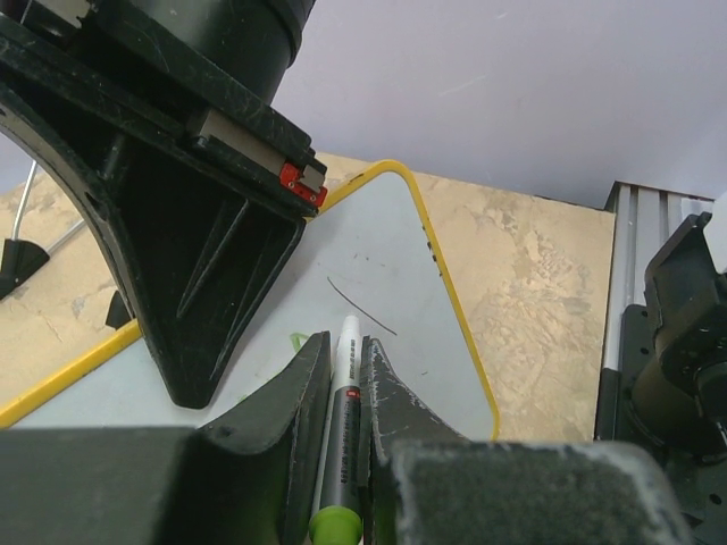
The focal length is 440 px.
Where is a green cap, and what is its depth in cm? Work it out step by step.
Location: (336, 525)
Edges: (309, 525), (361, 525)
Span in the image = 361 - 309 = 52 px
Real span ~ 1.0 cm
Depth = focal length * real span / span in the image = 440 * 1.0 / 52 = 8.5 cm
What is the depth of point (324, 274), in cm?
20.2
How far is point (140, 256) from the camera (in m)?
0.138
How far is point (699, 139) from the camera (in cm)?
44.6
